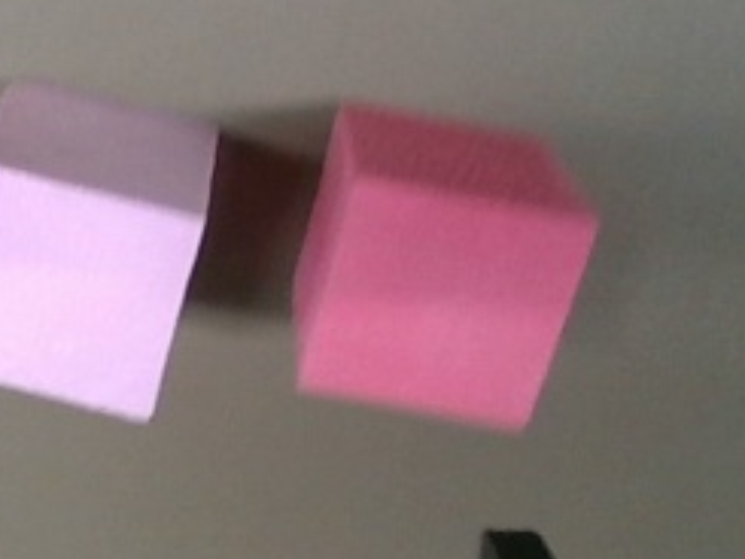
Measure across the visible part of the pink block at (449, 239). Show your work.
Physical size ~ 7.8 cm
Edge pixels: (415, 410), (471, 130)
Apparent size = sqrt((471 - 415)**2 + (410 - 130)**2) = 286 px
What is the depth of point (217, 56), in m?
0.332
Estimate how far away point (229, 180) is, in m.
0.345
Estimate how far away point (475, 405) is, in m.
0.299
